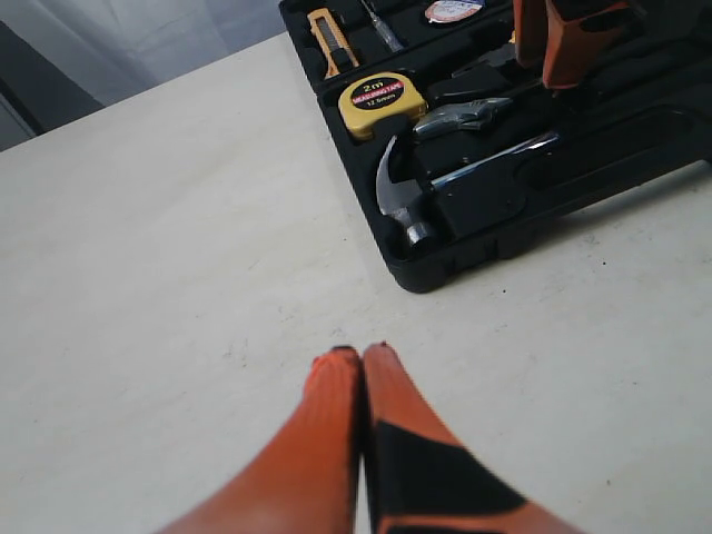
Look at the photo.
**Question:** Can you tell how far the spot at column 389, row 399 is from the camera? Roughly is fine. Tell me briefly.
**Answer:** Maybe 90 millimetres.

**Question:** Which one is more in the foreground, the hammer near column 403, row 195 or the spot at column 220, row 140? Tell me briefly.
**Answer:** That's the hammer near column 403, row 195.

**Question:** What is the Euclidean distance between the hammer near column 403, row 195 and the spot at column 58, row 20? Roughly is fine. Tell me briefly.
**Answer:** Looks like 551 millimetres.

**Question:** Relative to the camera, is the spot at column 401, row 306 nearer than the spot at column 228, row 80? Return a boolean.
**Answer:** true

